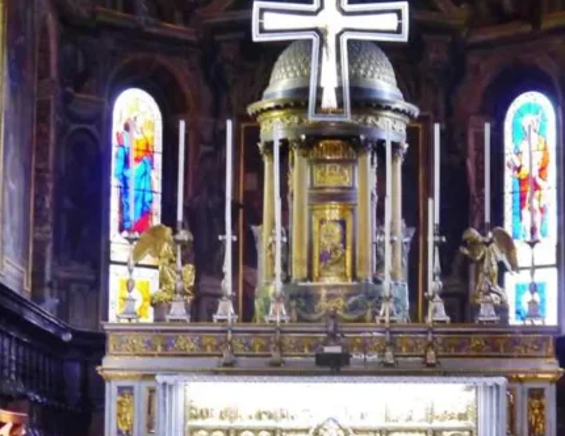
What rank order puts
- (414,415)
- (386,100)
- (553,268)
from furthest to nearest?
(553,268), (386,100), (414,415)

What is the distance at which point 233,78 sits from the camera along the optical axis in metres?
27.2

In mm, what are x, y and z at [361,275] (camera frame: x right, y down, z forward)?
(885, 636, 19010)

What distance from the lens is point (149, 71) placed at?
88.6 ft

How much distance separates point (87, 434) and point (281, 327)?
942 centimetres

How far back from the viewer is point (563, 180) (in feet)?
85.6

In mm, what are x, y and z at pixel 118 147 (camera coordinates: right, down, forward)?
(-2556, -1100, 26807)

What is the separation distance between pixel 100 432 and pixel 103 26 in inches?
243

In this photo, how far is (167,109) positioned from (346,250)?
881 centimetres

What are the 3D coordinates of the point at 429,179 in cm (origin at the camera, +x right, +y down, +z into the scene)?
(229, -60, 2663)

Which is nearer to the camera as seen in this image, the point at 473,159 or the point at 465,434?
the point at 465,434

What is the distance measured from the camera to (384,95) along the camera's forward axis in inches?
781

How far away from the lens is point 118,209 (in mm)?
26587

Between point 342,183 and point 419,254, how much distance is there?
7496mm

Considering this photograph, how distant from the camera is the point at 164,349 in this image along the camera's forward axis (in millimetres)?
17111

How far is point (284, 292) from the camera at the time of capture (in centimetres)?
1851

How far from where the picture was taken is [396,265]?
18998 millimetres

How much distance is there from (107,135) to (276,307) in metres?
9.45

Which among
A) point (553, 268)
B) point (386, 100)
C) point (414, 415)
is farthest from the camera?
point (553, 268)

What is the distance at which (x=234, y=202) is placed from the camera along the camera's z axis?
26.6 m

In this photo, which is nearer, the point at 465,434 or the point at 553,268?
the point at 465,434

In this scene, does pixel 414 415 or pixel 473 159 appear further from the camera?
pixel 473 159

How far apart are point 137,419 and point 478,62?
12031mm
